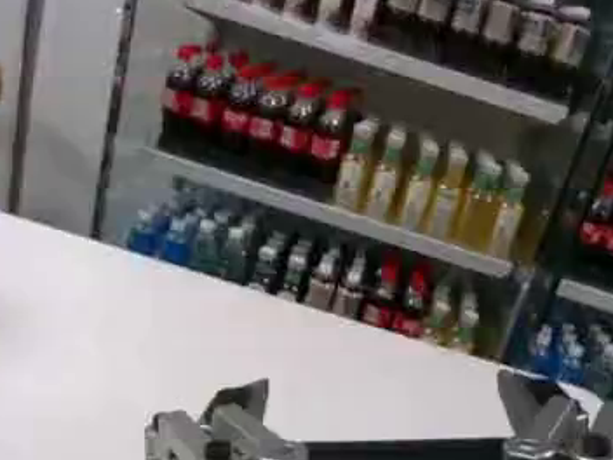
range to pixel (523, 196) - 4 ft
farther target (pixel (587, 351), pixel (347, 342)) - pixel (587, 351)
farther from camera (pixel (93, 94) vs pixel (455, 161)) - pixel (93, 94)
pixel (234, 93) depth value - 4 ft
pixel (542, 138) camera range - 4 ft
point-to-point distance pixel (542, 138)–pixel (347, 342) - 3 ft
